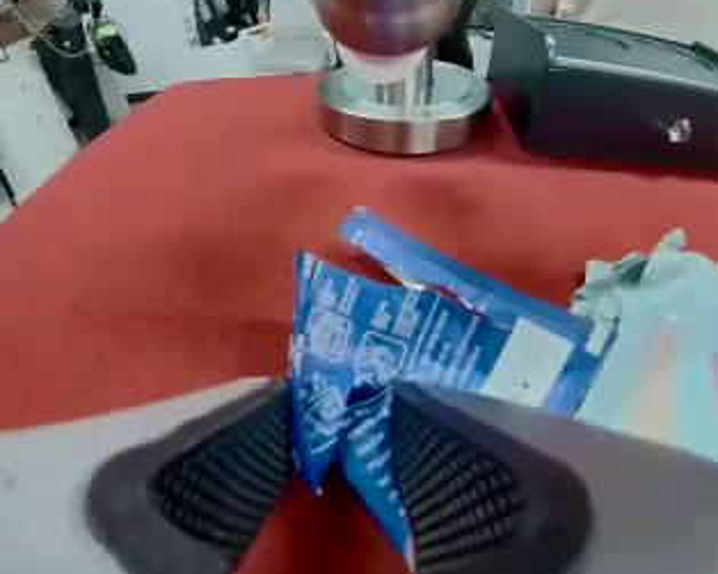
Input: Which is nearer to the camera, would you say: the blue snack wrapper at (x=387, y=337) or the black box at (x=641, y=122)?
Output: the blue snack wrapper
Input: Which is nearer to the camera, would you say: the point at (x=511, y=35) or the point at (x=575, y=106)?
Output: the point at (x=575, y=106)
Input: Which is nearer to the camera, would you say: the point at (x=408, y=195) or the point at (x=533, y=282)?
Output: the point at (x=533, y=282)
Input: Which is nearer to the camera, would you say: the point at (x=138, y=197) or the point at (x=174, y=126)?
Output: the point at (x=138, y=197)
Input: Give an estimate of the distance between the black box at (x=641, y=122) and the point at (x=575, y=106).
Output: 5.6 cm
